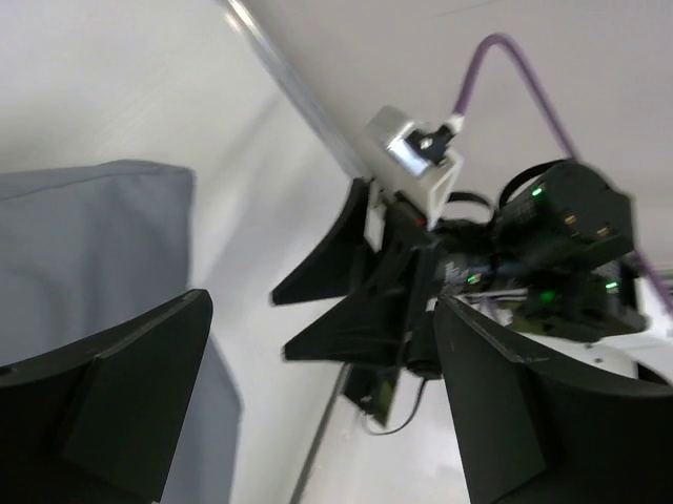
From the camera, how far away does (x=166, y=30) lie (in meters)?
0.446

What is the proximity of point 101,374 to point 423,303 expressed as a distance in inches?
8.41

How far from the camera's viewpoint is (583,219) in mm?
247

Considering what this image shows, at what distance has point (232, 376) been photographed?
1.494 feet

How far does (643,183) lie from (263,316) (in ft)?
1.850

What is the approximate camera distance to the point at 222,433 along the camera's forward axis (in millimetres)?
289

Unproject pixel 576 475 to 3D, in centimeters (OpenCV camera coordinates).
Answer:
(3.8, 3.5, 6.5)

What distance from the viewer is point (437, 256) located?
254mm

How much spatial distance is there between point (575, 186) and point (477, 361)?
202 millimetres

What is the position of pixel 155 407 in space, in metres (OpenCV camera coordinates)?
(-0.047, 0.039, 0.106)

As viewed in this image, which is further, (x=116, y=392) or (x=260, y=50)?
(x=260, y=50)

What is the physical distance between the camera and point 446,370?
133 millimetres

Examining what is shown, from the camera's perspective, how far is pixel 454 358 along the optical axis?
12.4cm

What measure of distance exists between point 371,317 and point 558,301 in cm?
14.0

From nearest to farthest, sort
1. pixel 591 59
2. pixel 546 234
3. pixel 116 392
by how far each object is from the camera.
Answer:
pixel 116 392, pixel 546 234, pixel 591 59

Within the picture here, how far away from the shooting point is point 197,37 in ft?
1.560

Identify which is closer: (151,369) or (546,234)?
(151,369)
